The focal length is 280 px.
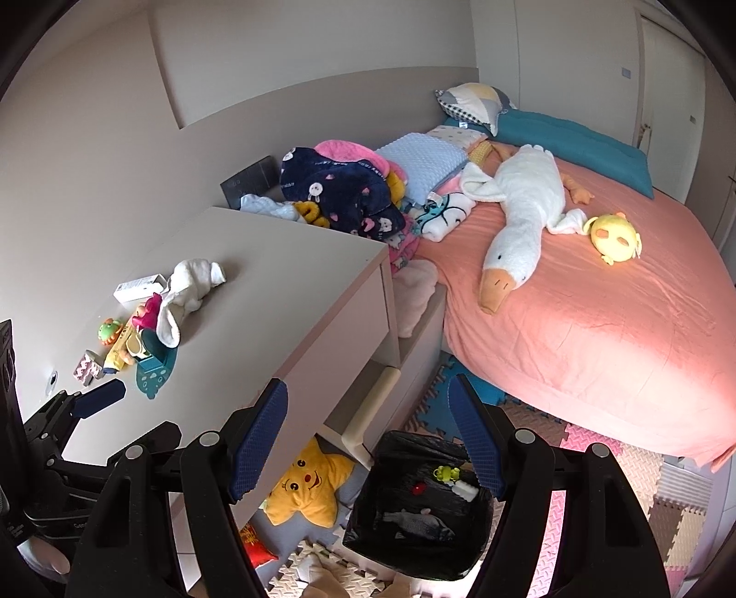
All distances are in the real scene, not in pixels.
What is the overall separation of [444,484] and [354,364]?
2.008ft

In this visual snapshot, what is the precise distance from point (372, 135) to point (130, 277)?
981 millimetres

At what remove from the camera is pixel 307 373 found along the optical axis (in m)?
0.308

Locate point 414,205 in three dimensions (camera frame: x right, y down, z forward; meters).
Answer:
(0.135, -0.300, 0.770)

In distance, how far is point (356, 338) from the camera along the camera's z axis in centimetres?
38.7

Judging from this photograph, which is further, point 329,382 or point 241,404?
point 329,382

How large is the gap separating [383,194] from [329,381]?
0.413m

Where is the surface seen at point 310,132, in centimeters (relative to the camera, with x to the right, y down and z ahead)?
(-17.6, -54.6, 73.6)

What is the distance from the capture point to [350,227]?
0.582m

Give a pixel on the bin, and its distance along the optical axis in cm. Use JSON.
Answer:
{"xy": [414, 511], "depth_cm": 68.3}

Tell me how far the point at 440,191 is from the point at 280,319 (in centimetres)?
71.3

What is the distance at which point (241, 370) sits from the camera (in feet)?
0.880

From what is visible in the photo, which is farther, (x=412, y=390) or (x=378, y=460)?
(x=412, y=390)

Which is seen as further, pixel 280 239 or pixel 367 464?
pixel 367 464

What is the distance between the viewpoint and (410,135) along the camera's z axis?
964 mm

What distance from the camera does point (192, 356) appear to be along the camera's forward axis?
28.8 centimetres

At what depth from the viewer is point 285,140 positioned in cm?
68.1

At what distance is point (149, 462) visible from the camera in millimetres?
61
